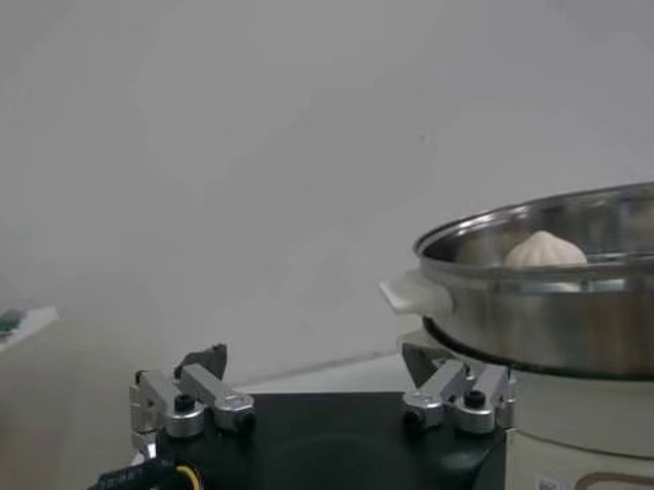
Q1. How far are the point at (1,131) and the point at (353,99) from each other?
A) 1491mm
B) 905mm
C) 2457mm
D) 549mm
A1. D

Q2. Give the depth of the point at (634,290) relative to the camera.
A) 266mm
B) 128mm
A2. A

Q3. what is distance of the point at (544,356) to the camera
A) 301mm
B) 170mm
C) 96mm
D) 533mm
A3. A

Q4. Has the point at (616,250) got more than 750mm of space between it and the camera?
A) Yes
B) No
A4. B

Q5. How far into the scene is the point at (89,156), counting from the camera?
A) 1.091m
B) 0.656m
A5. B

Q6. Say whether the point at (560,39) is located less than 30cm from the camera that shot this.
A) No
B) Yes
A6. A

